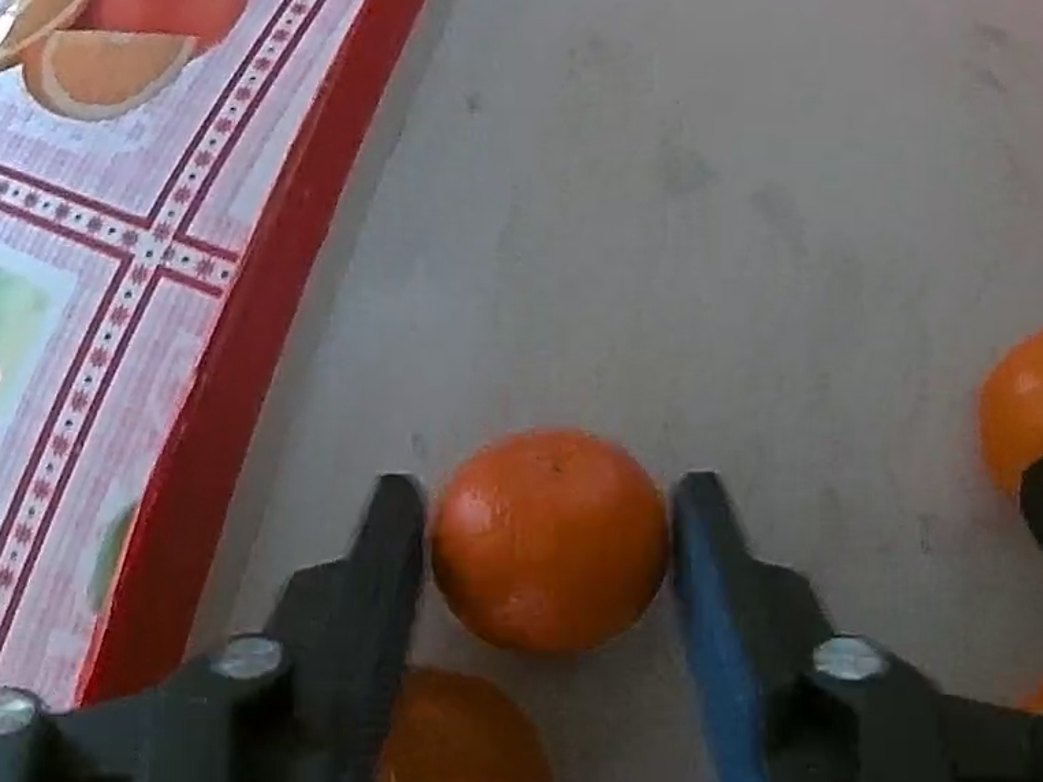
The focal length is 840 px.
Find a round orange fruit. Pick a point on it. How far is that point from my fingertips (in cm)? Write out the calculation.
Where the fingertips would meet: pixel (543, 500), depth ≈ 13.1 cm
Round orange fruit: pixel (552, 537), depth ≈ 10.5 cm
Ahead = object depth − fingertip depth = 10.5 − 13.1 = -2.6 cm
Right of the fingertips ≈ 0.1 cm
Down from the fingertips ≈ -0.2 cm
Straight-line distance = √(ahead² + right² + down²) = √((-2.6)² + 0.1² + (-0.2)²) = 2.6 cm
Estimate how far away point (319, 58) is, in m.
0.18
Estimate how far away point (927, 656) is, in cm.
12.5
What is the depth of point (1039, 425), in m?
0.12
